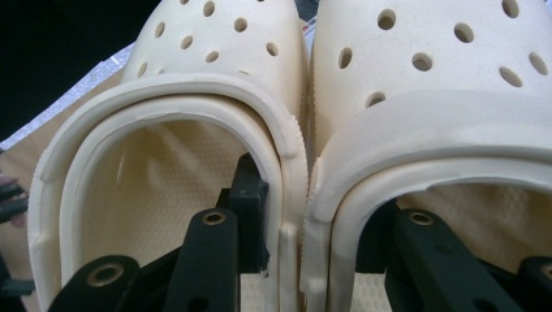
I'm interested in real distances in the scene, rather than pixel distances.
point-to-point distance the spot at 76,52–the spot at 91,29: 11.2 cm
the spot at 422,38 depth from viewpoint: 8.6 cm
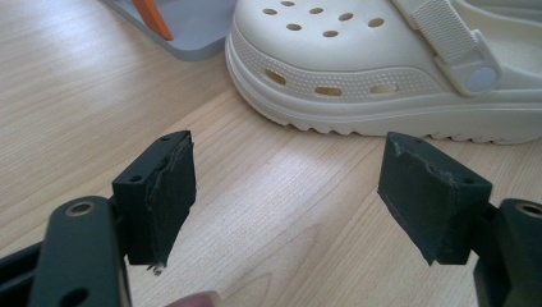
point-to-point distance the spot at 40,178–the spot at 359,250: 20.9 cm
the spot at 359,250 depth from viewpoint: 15.9 cm
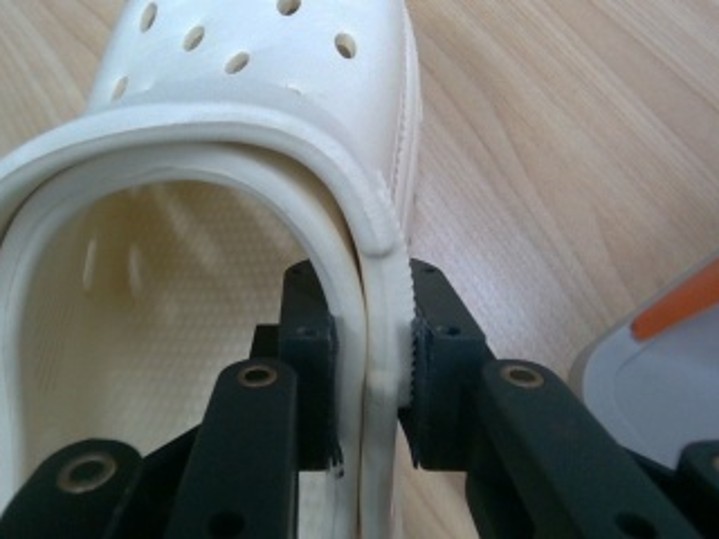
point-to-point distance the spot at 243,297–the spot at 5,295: 9.6 cm
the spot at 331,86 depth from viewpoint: 9.5 cm
